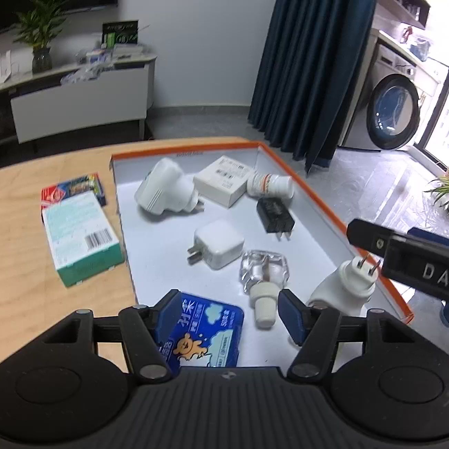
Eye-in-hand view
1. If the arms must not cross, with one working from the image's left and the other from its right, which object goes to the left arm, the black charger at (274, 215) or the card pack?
The card pack.
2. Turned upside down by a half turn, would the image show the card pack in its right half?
Yes.
